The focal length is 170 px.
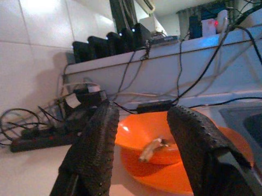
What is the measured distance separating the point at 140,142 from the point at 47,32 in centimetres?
65.8

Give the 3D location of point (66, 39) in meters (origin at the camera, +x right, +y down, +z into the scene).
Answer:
(-0.322, -0.291, 0.808)

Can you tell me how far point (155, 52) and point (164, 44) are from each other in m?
0.047

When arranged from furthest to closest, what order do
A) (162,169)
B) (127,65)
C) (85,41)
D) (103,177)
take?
(85,41) > (127,65) > (162,169) > (103,177)

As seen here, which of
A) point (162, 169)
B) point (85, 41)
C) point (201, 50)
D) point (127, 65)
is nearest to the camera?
point (162, 169)

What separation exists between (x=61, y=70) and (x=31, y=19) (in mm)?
230

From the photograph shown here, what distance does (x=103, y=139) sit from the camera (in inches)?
2.68

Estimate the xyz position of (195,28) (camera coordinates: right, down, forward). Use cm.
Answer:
(22.8, -25.2, 59.1)

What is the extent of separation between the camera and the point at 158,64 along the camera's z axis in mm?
601

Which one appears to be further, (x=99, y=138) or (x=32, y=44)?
(x=32, y=44)

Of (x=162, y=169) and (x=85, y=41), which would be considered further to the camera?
(x=85, y=41)

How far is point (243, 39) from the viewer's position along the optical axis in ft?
1.595

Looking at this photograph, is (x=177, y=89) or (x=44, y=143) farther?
(x=177, y=89)

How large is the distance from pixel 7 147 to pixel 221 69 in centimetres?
72.3

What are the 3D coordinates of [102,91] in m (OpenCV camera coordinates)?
(-0.118, -0.028, 0.654)

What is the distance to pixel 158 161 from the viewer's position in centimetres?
27.5

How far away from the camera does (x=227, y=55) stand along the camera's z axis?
0.520 m

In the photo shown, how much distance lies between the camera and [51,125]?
491 millimetres

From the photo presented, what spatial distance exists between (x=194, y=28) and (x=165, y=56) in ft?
0.491

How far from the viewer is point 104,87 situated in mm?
713

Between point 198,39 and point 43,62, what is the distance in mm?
599

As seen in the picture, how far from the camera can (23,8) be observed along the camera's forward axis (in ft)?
2.067

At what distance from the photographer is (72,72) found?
2.441ft
